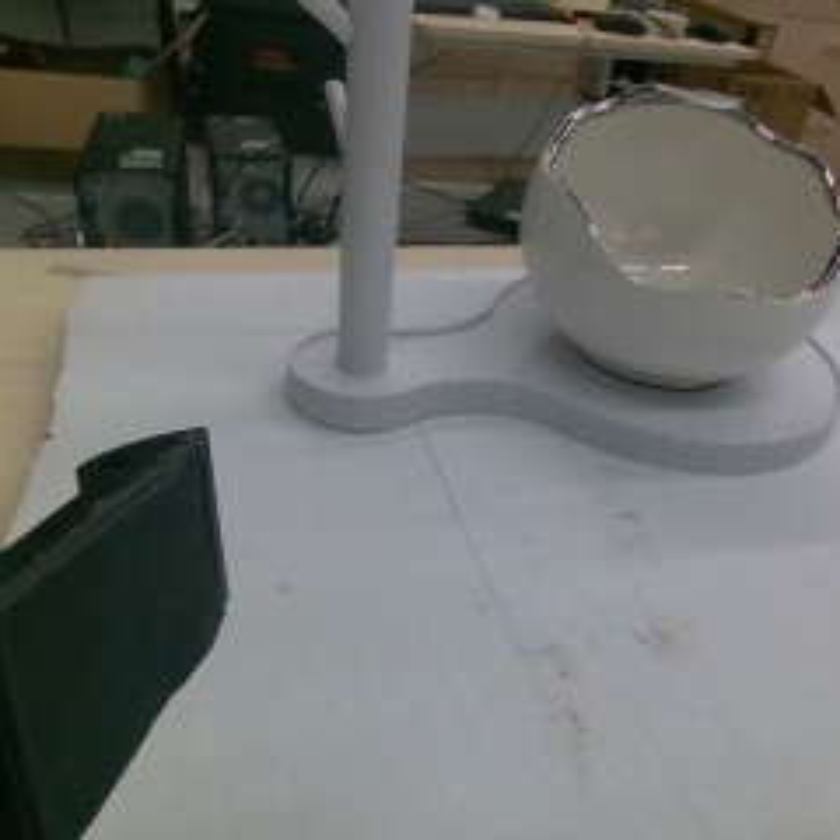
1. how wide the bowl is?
12.9 centimeters
